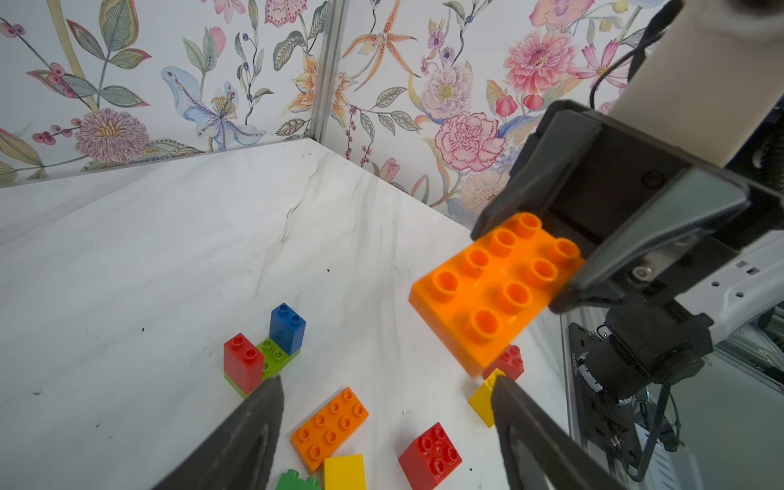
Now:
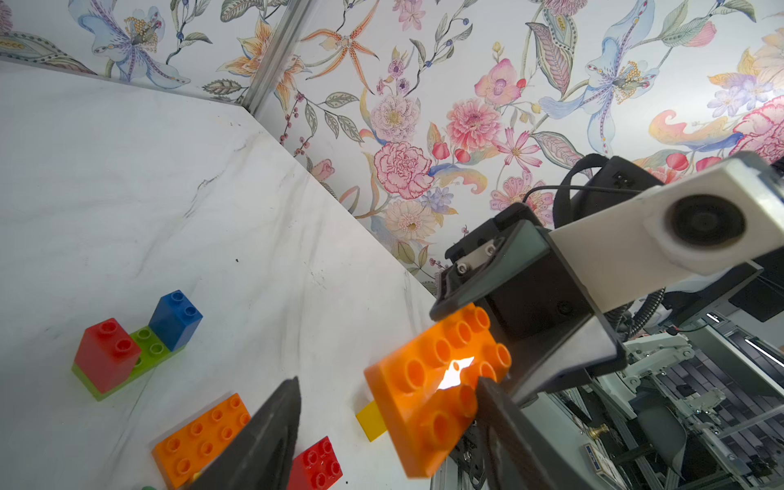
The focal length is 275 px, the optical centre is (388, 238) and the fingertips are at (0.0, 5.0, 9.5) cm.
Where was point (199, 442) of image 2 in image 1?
[324, 432]
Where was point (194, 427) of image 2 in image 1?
[318, 418]
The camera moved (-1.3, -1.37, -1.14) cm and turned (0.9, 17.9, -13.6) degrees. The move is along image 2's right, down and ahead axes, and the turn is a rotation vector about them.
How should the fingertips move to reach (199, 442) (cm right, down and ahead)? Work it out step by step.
Match in image 1: (324, 432)
Lens distortion: small, but non-square pixels can throw off triangulation
Depth by eye ≈ 21.1 cm
Right of the camera ≈ -14.5 cm
Down from the camera ≈ 14.7 cm
From the fingertips = (right, down, depth) - fingertips = (-14.5, 14.7, 21.1) - (0.0, 5.0, 9.5) = (-14.5, 9.7, 11.6) cm
Would closing now pinch that exact spot? no
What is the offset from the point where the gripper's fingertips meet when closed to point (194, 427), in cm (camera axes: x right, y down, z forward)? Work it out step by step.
Match in image 1: (318, 418)
Lens distortion: small, but non-square pixels can throw off triangulation
Depth by eye ≈ 21.5 cm
Right of the camera ≈ -15.2 cm
Down from the camera ≈ 13.8 cm
From the fingertips = (right, down, depth) - fingertips = (-15.2, 13.8, 21.5) - (0.0, 5.0, 9.5) = (-15.2, 8.8, 12.0) cm
Would closing now pinch that exact spot? no
